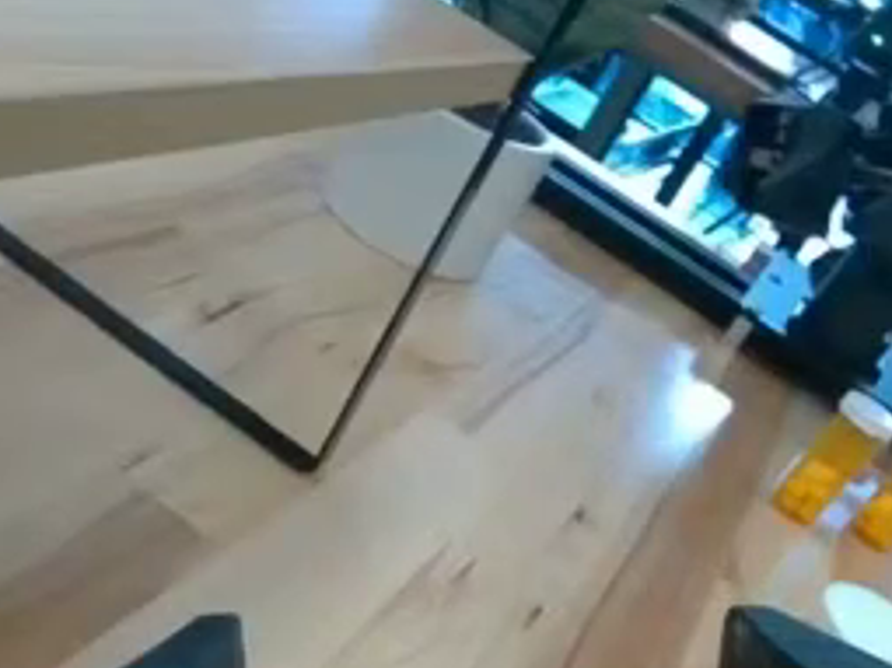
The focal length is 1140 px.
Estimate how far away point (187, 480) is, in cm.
34.7
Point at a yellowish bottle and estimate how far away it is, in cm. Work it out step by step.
Pixel: (851, 438)
Opposite edges: (794, 520), (878, 404)
Apparent size = √((878 - 794)² + (520 - 404)²) = 143 px
True size ≈ 6.5 cm
Distance = focal length × true size / apparent size = 1140 × 6.5 / 143 = 51.8 cm
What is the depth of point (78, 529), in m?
0.310
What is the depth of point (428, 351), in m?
0.493
